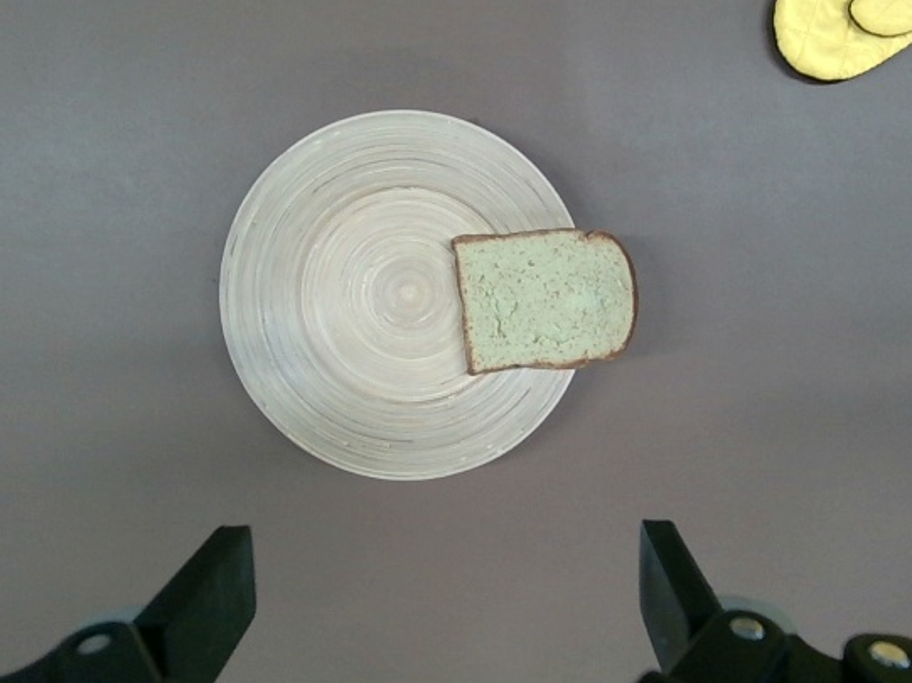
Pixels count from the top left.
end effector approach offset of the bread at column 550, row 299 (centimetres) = 35.5
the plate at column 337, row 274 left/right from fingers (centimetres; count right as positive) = -12.1
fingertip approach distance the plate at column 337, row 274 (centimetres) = 39.9
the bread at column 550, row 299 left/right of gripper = right
